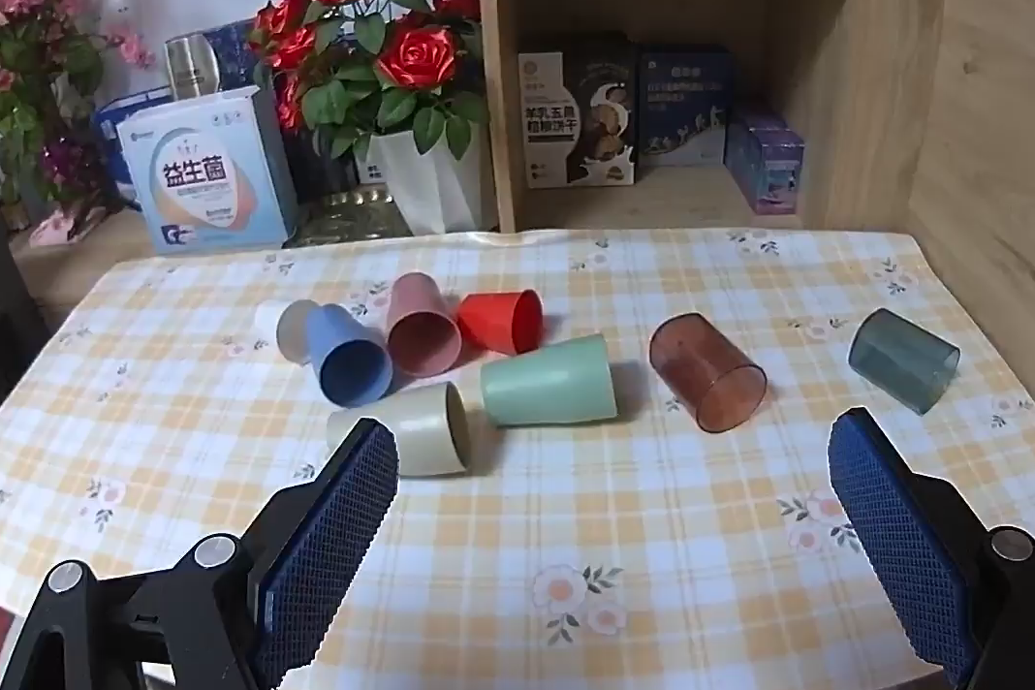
gripper aperture needed for the brown cup at (705,370), in inches?
2.6 in.
Calculate the distance from the red cup at (496,322) to the brown cup at (705,370). In inches, please.
7.9 in.
Between the pink cup at (421,330) and the white cup at (425,419), how far is it, in inches?
6.7 in.
Estimate the true distance between the grey-green cup at (899,358) and the blue cup at (351,361). In inches, please.
19.9 in.
Tell me the actual length of the brown cup at (705,370). In inches, please.
4.3 in.
